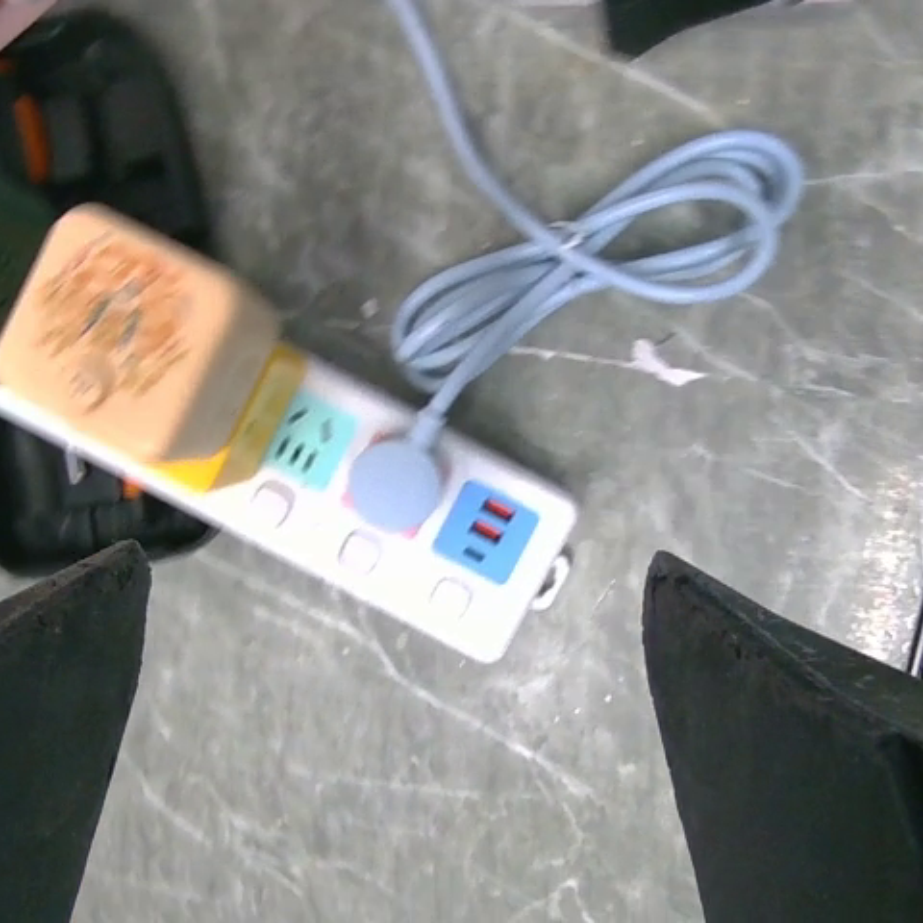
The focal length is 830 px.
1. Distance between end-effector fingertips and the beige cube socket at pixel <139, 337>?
11.3cm
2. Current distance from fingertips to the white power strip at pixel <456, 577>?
19.7cm
